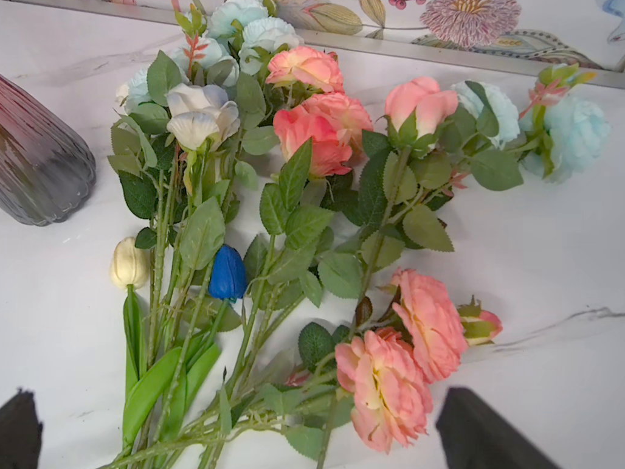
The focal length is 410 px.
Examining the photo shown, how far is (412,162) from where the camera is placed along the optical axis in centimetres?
37.6

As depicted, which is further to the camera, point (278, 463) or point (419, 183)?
point (419, 183)

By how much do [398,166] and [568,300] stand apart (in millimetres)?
163

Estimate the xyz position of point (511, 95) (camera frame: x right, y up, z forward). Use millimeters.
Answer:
(191, 131, 435)

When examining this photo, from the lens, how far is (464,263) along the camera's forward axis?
38.4 centimetres

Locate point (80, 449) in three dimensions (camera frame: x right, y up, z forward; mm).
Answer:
(-192, -165, 324)

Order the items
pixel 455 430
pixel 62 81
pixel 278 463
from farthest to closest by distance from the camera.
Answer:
pixel 62 81 → pixel 278 463 → pixel 455 430

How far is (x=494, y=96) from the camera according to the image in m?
0.364

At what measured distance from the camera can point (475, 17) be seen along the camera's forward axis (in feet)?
1.477

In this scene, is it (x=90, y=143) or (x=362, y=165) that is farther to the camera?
(x=90, y=143)

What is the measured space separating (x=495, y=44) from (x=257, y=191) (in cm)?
30.6

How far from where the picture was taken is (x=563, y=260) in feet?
1.267

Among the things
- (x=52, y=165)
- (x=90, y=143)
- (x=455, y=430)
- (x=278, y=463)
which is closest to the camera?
(x=455, y=430)

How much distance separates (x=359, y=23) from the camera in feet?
1.586

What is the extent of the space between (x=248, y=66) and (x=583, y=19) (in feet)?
1.075

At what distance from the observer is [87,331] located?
1.172 ft

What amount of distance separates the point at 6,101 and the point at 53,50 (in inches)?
10.27

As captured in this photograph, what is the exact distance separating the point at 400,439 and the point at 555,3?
39.5 cm

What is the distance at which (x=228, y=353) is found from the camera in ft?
1.157

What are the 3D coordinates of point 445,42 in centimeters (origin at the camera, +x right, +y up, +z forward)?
(14.7, 20.7, 48.5)

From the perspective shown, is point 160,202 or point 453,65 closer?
point 160,202

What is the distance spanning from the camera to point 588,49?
1.513 feet

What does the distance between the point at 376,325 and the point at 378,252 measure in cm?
5.3
